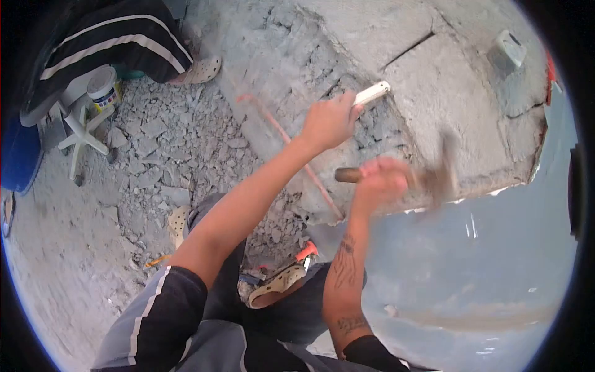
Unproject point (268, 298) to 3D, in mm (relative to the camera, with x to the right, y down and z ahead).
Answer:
(-87, 410, 651)

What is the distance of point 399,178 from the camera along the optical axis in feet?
0.774

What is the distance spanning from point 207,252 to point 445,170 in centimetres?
32.2

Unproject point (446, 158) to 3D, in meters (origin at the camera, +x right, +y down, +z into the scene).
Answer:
(0.182, -0.039, 0.165)

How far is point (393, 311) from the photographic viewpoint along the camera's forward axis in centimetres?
64.0

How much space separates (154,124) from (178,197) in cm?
33.7

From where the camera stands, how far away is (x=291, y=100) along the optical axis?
535 millimetres

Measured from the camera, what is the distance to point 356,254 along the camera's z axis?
1.108ft

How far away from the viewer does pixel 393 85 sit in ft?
0.945

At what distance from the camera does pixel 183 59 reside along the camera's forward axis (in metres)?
0.493

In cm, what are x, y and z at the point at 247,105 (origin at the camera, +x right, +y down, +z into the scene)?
(-16.8, -33.4, 66.9)

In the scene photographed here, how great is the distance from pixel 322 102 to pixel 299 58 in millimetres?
239

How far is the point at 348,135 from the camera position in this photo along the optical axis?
1.088ft

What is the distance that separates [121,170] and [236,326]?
30.52 inches

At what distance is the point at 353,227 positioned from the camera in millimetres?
336

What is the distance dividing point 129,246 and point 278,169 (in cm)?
69.2

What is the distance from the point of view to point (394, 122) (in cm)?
35.6

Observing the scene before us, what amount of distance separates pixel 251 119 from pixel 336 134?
0.477 m
